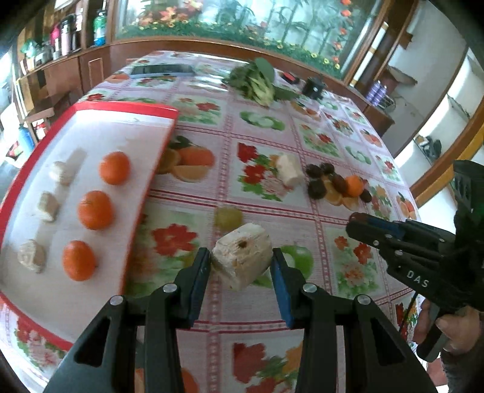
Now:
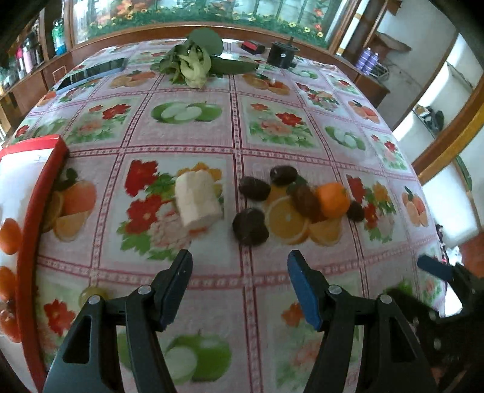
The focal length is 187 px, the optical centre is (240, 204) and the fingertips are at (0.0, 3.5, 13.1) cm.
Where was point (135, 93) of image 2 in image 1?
[217, 98]
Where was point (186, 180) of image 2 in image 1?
[287, 157]
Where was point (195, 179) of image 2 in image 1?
[291, 158]
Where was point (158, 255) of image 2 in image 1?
[268, 197]
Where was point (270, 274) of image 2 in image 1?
[327, 217]
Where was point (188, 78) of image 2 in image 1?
[260, 97]
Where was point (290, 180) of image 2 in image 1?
[330, 172]
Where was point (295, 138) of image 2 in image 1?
[328, 150]
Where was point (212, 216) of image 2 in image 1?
[302, 177]
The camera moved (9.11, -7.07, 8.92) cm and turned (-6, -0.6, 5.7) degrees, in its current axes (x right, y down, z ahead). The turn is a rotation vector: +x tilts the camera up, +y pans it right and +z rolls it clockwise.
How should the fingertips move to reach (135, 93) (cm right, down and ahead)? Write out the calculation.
In image 1: (217, 98)
Lens distortion: too large to triangulate
Depth ≈ 20.2 cm
Right of the camera ≈ -15.0 cm
Down from the camera ≈ -15.9 cm
From the fingertips = (right, down, depth) − fingertips = (-15.0, -15.9, 20.2) − (0.0, 3.5, 13.1) = (-15.0, -19.4, 7.1) cm
Between the fingers? no
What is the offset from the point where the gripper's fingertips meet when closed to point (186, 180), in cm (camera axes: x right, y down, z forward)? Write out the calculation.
In image 1: (287, 157)
Lens distortion: small
Corrected for the turn = (287, 157) rotated by (6, 0.6, -5.7) degrees = (285, 131)
Shift in x = 285 − 186 = 99 px
Pixels from centre = 285 − 240 = 45 px
Depth = (focal length × move right − pixels from centre × move ahead) ÷ shift = (187 × 9.11 − 45 × 8.92) ÷ 99 = (1703.57 − 401.4) ÷ 99 = 1302.17 ÷ 99 = 13.2 cm
Right of the camera ≈ -3.9 cm
Down from the camera ≈ -1.8 cm
From the fingertips = (right, down, depth) − fingertips = (-3.9, -1.8, 13.2) − (0.0, 3.5, 13.1) = (-3.9, -5.3, 0.1) cm
Between the fingers? no
